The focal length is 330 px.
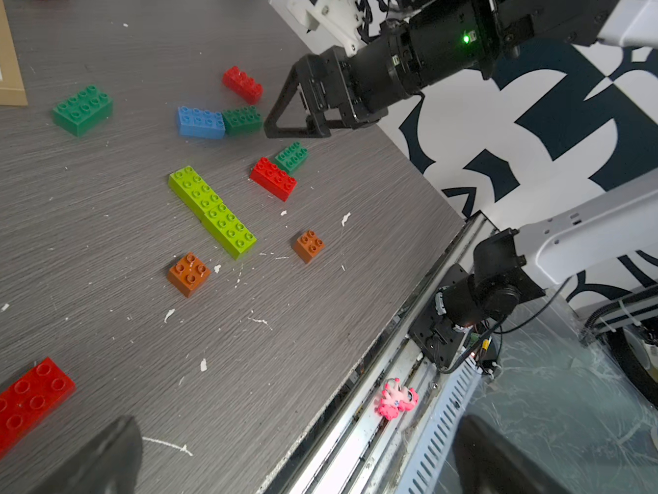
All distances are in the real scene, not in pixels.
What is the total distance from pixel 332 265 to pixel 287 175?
0.471 ft

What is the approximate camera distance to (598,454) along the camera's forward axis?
56.6 centimetres

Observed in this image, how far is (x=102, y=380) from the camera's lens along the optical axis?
0.878 feet

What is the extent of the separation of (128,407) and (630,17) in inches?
18.54

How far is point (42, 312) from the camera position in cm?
26.6

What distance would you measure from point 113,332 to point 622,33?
18.19 inches

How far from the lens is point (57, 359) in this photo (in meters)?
0.26

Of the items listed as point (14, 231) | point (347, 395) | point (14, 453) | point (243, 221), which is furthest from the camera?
point (243, 221)

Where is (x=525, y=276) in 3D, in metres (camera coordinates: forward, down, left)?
(0.430, 0.034, -0.234)

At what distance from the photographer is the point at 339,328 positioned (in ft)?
1.42

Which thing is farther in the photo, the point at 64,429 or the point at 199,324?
the point at 199,324

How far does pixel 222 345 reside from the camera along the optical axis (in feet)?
1.11

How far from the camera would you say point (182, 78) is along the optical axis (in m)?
0.51

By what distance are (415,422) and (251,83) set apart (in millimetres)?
539

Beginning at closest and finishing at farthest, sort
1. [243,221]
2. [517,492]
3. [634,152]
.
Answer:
[517,492] < [243,221] < [634,152]

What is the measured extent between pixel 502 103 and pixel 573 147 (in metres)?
0.14

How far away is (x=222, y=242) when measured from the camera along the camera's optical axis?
392mm

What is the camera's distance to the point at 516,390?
54.2cm

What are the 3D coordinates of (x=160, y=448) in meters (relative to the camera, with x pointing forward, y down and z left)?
(0.268, 0.163, 0.147)

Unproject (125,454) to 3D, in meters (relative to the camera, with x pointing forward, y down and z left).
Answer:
(0.084, 0.053, 0.056)

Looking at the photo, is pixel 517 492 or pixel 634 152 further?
pixel 634 152

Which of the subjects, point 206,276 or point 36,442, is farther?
point 206,276

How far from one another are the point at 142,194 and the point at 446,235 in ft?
1.77
